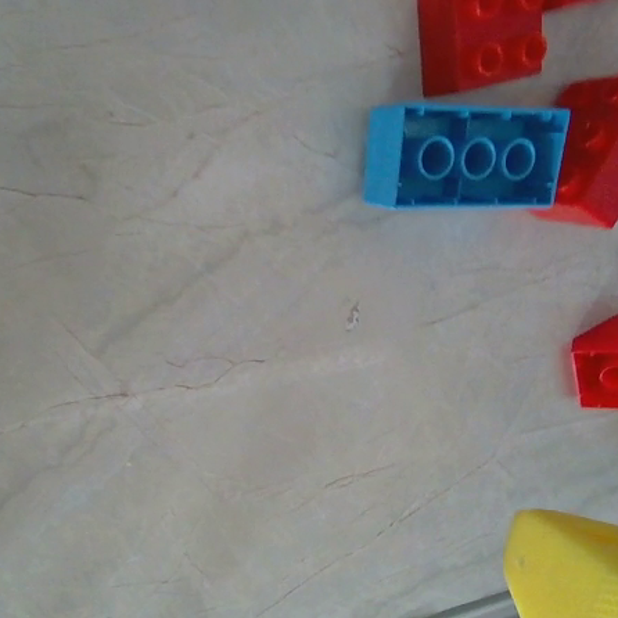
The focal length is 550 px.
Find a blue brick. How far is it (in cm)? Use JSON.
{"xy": [435, 155], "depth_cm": 17.4}
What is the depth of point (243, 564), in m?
0.228
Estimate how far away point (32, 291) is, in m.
0.171
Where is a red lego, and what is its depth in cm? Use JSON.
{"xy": [478, 42], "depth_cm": 16.5}
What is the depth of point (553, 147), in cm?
18.2
